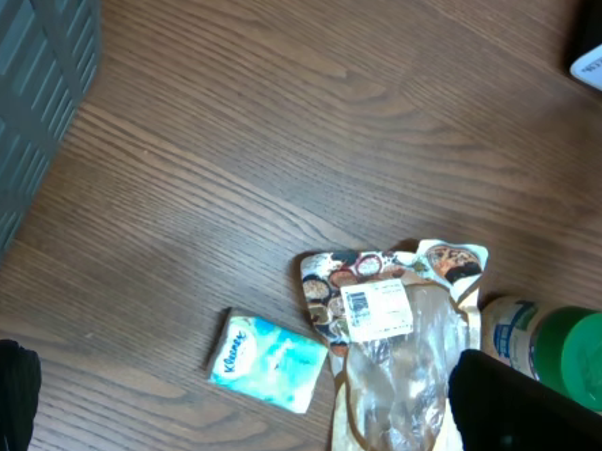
> From the wrist camera, does the green-lidded jar show up left or right of the gripper?
right
> Would the green-lidded jar remain out ahead of the end effector after it moves 3 inches forward? Reply YES or NO.
YES
> Please estimate how far the glossy teal tissue pack lies ahead of the gripper tips along its pointing axis.
6.3 inches
> what sideways move puts the gripper in line with the glossy teal tissue pack?
right: 0.8 inches
